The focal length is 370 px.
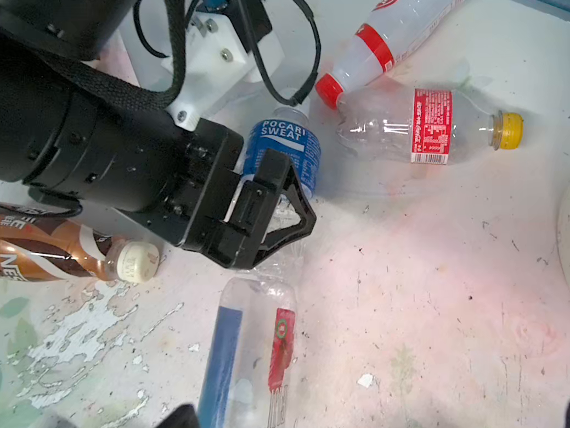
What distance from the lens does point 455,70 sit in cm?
36.4

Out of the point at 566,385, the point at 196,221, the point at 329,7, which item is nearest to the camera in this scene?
the point at 196,221

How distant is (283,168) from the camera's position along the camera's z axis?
0.217m

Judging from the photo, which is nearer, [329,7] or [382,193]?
[382,193]

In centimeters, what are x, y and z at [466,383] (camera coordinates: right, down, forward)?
(14.4, 12.7, 27.3)

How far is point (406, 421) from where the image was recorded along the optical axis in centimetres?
27.8

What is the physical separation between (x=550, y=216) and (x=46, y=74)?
1.170 ft

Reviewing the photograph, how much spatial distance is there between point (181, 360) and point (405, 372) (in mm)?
189

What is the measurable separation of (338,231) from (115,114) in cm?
20.3

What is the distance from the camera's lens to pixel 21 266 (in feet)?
1.185

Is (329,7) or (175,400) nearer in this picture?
(175,400)

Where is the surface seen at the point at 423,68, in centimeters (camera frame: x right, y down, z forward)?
(15.0, -14.6, 37.4)

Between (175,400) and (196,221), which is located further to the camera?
(175,400)

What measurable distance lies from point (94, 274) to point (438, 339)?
0.968 ft

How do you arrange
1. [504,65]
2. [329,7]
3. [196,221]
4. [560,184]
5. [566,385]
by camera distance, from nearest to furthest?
[196,221] < [566,385] < [560,184] < [504,65] < [329,7]

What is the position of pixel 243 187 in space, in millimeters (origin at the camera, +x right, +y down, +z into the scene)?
(-21, -14, 225)

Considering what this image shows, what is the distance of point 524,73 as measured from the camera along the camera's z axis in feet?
1.119

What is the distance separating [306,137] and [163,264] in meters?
0.176

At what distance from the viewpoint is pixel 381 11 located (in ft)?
1.131

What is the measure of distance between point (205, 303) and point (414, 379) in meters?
0.192

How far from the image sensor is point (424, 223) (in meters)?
0.322

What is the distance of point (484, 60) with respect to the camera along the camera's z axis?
0.359m

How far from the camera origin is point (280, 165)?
0.716ft
